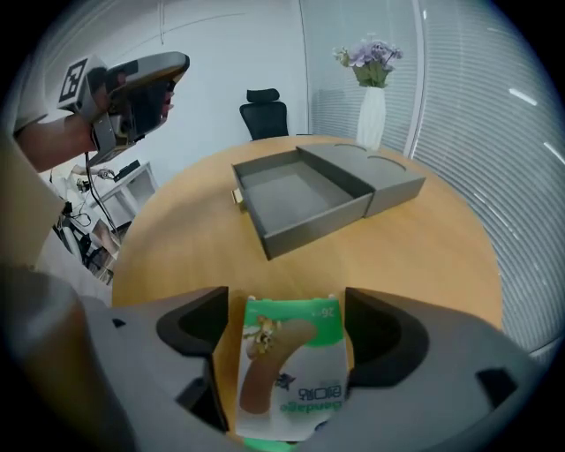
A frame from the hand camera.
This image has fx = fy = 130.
Q: Based on this photo, what's the distance between the open grey box seen at (x=291, y=189) and the surface at (x=383, y=137)? Reply in plain English.
A: ~70.7cm
Q: I want the one farther from the camera, the surface at (x=325, y=274) or the open grey box seen at (x=291, y=189). Reply in plain English.
A: Farther: the open grey box seen at (x=291, y=189)
Q: is the black office chair seen at (x=264, y=110) further away than 50cm from cam
A: Yes
Q: Could you estimate how far the surface at (x=283, y=165) is from the camera? Reply in plain English.
A: Roughly 31.5cm from the viewpoint.
Q: What's the depth to the surface at (x=383, y=137)? Reply in plain English.
A: I'd estimate 52.9cm.
Q: What distance separates the surface at (x=243, y=239) from the surface at (x=325, y=274)? Reply in plain English.
A: I get 10.7cm.
